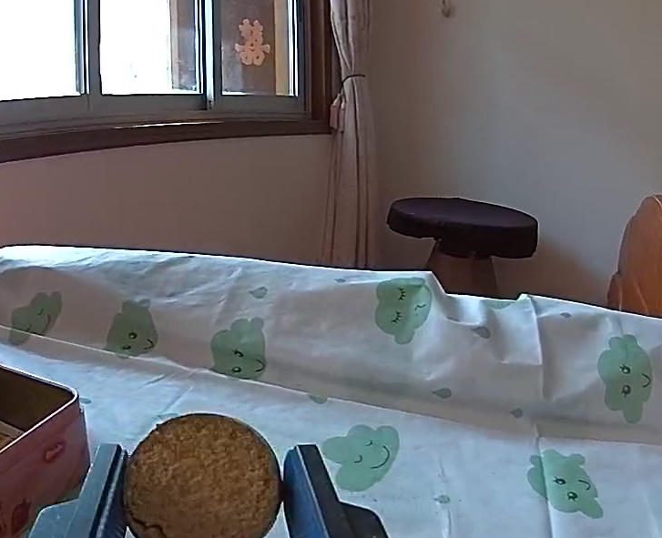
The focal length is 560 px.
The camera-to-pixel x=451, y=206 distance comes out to 7.3 ft.
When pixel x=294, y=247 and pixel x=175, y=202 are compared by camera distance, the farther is pixel x=294, y=247.
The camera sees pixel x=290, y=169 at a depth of 7.2 ft.
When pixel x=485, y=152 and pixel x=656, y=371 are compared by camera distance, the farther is pixel x=485, y=152.
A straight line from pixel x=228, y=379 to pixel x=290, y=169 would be 6.1 ft long.
